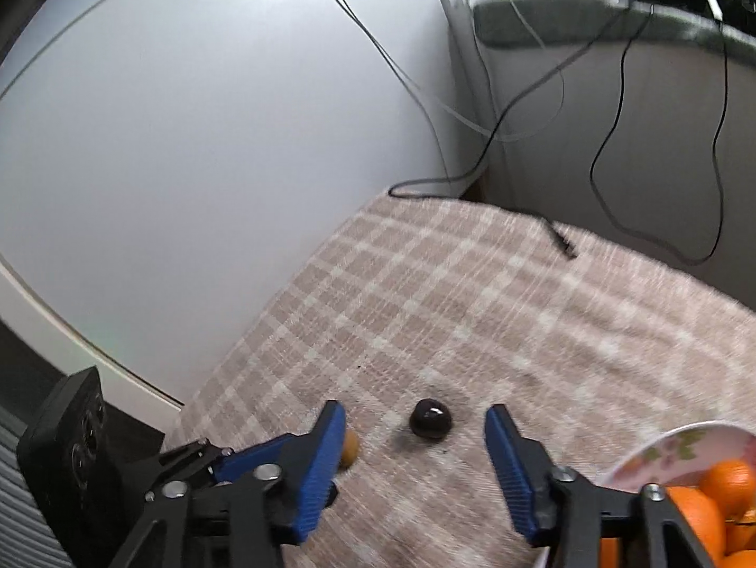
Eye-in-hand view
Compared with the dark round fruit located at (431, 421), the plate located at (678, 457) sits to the right in the photo.
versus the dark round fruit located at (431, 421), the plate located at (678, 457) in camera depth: closer
